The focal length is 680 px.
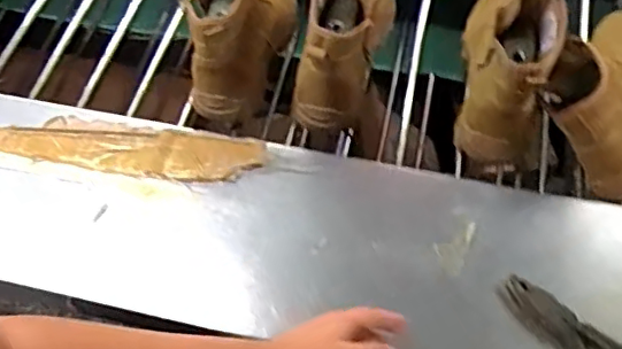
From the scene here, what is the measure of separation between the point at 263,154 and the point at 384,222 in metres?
0.164

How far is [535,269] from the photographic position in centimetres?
73.5

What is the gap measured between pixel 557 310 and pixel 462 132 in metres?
0.245

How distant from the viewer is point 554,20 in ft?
2.484

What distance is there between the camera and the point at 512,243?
0.749 meters

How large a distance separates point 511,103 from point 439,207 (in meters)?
0.135

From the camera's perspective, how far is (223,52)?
0.783 meters

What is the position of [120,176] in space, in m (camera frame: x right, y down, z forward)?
(-0.224, 0.002, 0.781)

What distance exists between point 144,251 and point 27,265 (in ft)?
0.419

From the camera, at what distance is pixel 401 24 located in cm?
138.9

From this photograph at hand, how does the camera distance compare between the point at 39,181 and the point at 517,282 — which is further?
the point at 39,181

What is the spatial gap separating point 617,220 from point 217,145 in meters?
0.458

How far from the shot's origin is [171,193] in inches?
30.47

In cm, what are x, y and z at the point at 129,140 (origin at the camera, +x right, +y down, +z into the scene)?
(-22.1, -4.1, 81.1)

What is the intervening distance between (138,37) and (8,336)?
1079mm

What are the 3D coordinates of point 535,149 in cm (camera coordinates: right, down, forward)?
(43.5, -4.7, 135.3)

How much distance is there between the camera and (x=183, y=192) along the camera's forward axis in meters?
0.774

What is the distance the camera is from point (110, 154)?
0.799 m

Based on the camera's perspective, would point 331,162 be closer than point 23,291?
No

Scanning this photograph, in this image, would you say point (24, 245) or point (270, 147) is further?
point (270, 147)

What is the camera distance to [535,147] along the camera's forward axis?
134.8 cm
